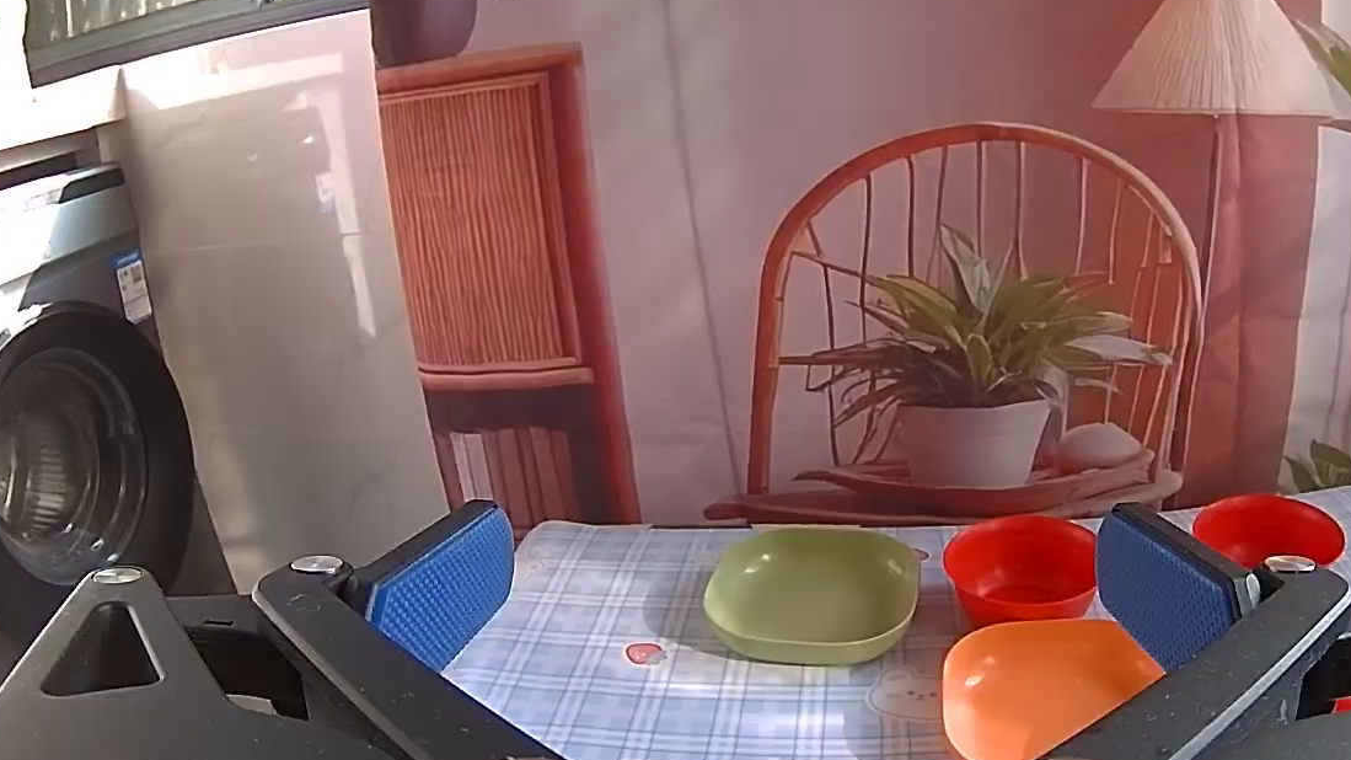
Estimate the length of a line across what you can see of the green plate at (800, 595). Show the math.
True size ≈ 15.3 cm
Opposite edges: (705, 593), (916, 598)
Size in pixels = √((916 − 705)² + (598 − 593)²) = 211 px
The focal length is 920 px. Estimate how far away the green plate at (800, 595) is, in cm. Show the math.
Depth = focal length × true size ÷ size in pixels = 920 × 15.3 ÷ 211 = 66.7 cm
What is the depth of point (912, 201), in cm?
79.3
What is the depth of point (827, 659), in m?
0.580
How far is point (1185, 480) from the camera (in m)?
0.878
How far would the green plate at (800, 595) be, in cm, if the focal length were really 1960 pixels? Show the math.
Depth = focal length × true size ÷ size in pixels = 1960 × 15.3 ÷ 211 = 142.1 cm
